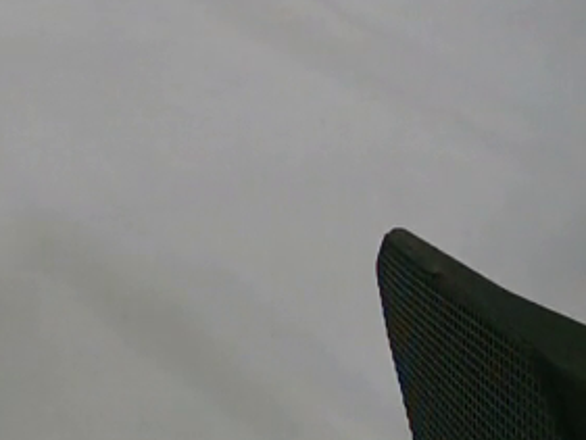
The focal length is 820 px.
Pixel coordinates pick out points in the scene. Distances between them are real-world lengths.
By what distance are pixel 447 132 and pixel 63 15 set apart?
0.177 m

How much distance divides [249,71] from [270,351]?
112mm

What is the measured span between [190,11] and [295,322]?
131mm

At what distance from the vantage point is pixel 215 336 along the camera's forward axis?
31.9 cm

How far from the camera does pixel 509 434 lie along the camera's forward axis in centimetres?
9.9

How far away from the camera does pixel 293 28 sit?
34.0 cm

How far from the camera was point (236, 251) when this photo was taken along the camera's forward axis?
32.4 cm

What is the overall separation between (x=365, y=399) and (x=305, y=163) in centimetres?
9.9

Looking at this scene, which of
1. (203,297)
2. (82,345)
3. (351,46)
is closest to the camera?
(82,345)

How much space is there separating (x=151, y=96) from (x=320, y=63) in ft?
0.254

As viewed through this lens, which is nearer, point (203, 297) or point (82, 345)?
point (82, 345)

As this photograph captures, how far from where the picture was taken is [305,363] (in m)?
0.336

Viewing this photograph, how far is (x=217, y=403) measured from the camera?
31.8 cm

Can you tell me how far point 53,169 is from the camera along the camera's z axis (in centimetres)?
29.1

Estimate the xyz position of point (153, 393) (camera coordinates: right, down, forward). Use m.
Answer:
(-0.052, 0.064, 0.306)

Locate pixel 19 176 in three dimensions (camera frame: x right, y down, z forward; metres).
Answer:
(-0.099, -0.016, 0.285)

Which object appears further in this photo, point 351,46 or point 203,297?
point 351,46

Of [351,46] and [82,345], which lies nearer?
[82,345]

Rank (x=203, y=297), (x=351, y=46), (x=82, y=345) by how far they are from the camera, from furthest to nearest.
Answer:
(x=351, y=46) > (x=203, y=297) > (x=82, y=345)

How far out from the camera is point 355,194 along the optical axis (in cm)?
35.1

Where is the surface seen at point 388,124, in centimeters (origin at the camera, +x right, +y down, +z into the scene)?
(4.0, -4.2, 36.1)

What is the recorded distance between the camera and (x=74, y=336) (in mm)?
293

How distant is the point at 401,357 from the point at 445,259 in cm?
2.2
